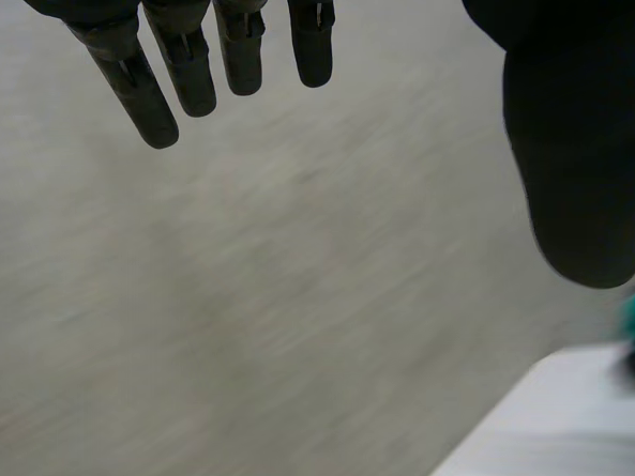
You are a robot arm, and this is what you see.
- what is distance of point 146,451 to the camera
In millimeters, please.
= 552
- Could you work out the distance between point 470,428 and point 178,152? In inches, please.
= 28.9
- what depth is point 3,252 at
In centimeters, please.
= 55.3
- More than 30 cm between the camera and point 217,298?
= yes
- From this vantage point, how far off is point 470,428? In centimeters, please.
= 78.7
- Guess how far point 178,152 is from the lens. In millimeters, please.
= 717
